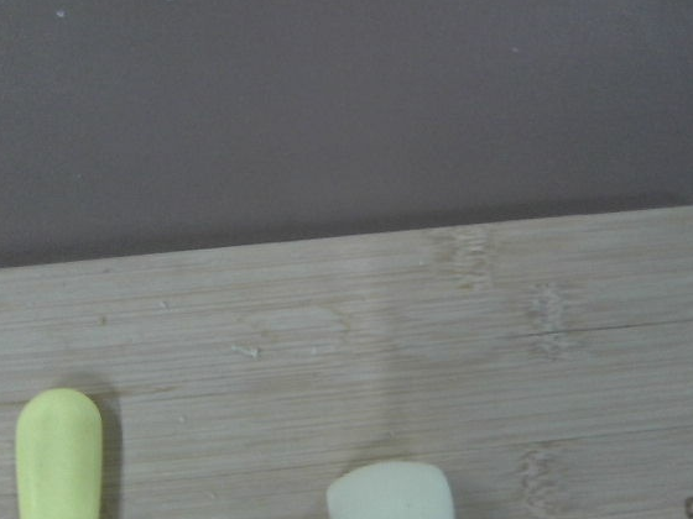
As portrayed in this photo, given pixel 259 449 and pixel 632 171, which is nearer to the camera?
pixel 259 449

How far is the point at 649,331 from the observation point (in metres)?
0.17

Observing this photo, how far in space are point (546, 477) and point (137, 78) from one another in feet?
0.58

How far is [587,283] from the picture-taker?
169 mm

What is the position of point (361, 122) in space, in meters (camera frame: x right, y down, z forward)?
(0.005, -0.044, 0.187)

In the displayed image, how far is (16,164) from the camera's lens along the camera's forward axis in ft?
0.60

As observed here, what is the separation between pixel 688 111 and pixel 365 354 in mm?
134

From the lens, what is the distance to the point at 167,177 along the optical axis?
185 mm

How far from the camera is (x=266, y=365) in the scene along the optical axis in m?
0.17

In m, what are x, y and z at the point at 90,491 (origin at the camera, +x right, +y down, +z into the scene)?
(-0.069, 0.063, 0.156)

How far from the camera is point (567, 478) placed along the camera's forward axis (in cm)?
16.6

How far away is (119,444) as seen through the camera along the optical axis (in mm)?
163

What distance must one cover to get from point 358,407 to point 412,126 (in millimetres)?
90

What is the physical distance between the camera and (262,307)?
0.547 ft

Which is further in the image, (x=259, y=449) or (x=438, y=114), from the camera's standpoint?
(x=438, y=114)

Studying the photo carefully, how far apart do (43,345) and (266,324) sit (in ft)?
0.21

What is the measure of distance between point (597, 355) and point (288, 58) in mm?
133

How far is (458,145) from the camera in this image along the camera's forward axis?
0.19 m

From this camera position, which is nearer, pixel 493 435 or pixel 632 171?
pixel 493 435

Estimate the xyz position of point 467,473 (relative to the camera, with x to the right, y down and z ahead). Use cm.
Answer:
(3.5, 6.2, 16.5)

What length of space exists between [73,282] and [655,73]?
0.20 meters
